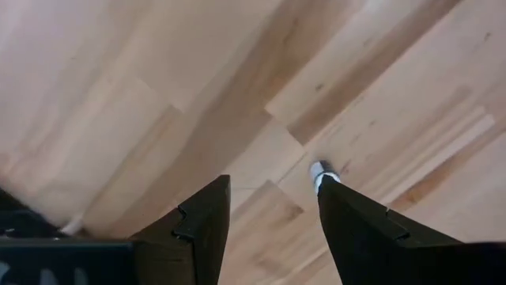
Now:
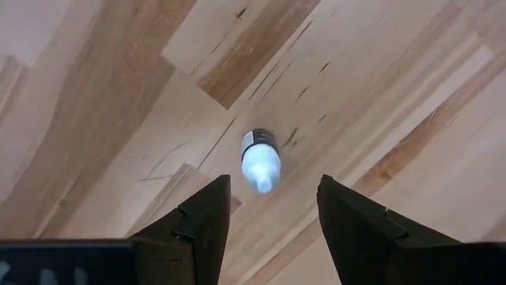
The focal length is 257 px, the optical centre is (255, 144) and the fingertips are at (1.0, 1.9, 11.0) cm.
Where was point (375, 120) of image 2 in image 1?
[407, 160]
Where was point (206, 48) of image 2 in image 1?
[294, 106]
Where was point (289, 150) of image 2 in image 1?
[344, 176]
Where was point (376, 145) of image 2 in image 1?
[406, 177]
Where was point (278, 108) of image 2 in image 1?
[338, 148]
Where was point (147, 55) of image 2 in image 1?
[254, 108]
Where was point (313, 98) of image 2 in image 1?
[362, 143]
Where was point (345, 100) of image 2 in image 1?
[385, 146]
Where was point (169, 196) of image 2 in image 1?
[253, 202]
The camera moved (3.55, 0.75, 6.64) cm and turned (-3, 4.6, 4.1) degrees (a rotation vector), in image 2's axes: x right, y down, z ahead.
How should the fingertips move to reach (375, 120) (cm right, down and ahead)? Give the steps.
Same point in image 1: (407, 160)
Lens distortion: small
With the camera's turn undone = (407, 160) rotated by (3, -4.6, -4.1) degrees = (381, 136)
Disparity in y = 136 − 120 = 16 px
Pixels from centre = 136 − 144 = -8 px
Depth = (focal length × move down − pixels from centre × move ahead) / disparity = (257 × 0.75 − (-8) × 6.64) / 16 = (192.75 − (-53.12)) / 16 = 245.87 / 16 = 15.4 cm
Right of the camera = (x − centre x) × depth / focal length = (375 − 255) × 15.4 / 257 = 7.2 cm
Down from the camera = (y − centre y) × depth / focal length = (120 − 144) × 15.4 / 257 = -1.4 cm
From the fingertips = (right, down, depth) − fingertips = (7.2, -1.4, 15.4) − (1.0, 1.9, 11.0) = (6.2, -3.3, 4.4) cm
Would closing now pinch that exact spot? no
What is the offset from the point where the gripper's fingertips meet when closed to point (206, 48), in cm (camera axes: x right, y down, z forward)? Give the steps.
Same point in image 1: (294, 106)
Lens distortion: small
With the camera's turn undone = (294, 106) rotated by (3, -4.6, -4.1) degrees = (270, 91)
Disparity in x = 270 − 206 = 64 px
Pixels from centre = 270 − 255 = 15 px
Depth = (focal length × move right − pixels from centre × move ahead) / disparity = (257 × 3.55 − 15 × 6.64) / 64 = (912.35 − 99.6) / 64 = 812.75 / 64 = 12.7 cm
Right of the camera = (x − centre x) × depth / focal length = (206 − 255) × 12.7 / 257 = -2.4 cm
Down from the camera = (y − centre y) × depth / focal length = (48 − 144) × 12.7 / 257 = -4.7 cm
From the fingertips = (right, down, depth) − fingertips = (-2.4, -4.7, 12.7) − (1.0, 1.9, 11.0) = (-3.4, -6.6, 1.7) cm
Would closing now pinch that exact spot? no
